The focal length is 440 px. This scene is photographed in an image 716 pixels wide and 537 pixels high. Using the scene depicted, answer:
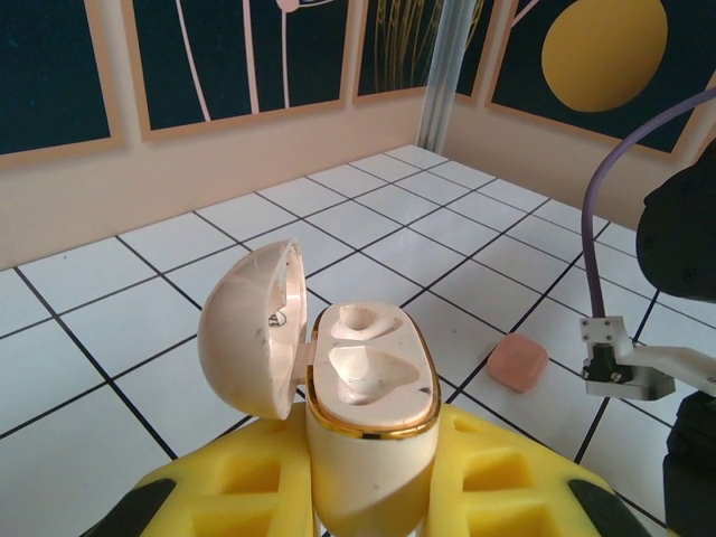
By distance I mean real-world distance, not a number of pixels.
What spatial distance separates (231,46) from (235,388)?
53.7cm

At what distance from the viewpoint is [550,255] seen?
588mm

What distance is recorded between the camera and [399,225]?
1.997 ft

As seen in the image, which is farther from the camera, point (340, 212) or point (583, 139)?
point (583, 139)

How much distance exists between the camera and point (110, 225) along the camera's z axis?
0.50m

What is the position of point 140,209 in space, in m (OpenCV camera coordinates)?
(-0.253, -0.072, 0.516)

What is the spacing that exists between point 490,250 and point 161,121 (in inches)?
16.82

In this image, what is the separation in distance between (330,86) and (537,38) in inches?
14.69

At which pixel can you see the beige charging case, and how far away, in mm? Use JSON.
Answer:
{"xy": [368, 386], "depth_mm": 77}

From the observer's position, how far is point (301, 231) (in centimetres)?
56.3

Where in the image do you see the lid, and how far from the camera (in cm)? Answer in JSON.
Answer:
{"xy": [252, 329], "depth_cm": 6.9}

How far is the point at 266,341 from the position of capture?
6.8 centimetres

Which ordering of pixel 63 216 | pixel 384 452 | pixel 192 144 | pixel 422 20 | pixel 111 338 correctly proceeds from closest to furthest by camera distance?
pixel 384 452, pixel 111 338, pixel 63 216, pixel 192 144, pixel 422 20

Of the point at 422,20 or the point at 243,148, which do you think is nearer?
the point at 243,148

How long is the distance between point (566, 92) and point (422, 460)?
2.715ft

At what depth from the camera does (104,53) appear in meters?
0.42

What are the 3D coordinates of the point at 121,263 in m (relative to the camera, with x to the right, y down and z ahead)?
(-0.246, -0.008, 0.462)

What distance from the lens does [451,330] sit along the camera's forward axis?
44.0cm

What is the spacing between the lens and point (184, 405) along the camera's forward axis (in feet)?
1.09
